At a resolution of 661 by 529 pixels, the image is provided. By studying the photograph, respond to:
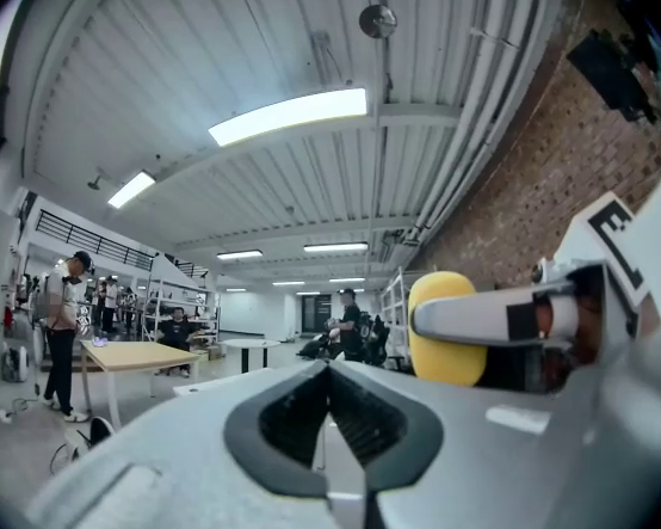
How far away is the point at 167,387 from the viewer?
1.588 metres

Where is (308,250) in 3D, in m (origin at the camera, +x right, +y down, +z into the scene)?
(-0.396, -0.262, 3.226)

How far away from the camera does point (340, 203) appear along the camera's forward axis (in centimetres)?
250.4

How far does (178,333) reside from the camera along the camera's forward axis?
94.47 inches

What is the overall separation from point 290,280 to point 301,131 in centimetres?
409.7

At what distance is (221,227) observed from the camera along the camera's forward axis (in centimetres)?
295.6

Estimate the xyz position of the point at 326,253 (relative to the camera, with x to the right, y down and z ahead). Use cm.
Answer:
(-10.0, -26.6, 440.4)

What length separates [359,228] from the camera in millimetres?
2879

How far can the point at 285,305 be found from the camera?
5.046 m

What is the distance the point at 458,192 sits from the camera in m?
1.608

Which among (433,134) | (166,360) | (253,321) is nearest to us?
(166,360)

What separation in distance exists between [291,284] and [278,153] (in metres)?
3.935

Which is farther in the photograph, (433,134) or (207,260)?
(207,260)

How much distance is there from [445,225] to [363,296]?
11.447 ft

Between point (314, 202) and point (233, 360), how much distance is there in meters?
3.798

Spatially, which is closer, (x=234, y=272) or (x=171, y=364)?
(x=171, y=364)

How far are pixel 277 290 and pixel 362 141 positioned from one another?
4.534m

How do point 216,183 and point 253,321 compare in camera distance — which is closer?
point 216,183

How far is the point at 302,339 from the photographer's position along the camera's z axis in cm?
524.0

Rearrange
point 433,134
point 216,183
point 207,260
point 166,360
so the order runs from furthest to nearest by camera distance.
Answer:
point 207,260, point 216,183, point 433,134, point 166,360

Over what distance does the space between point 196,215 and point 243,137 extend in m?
2.138

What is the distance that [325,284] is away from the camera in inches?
205.30

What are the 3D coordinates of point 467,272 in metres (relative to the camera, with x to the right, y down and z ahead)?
(1.529, 0.077, 1.769)
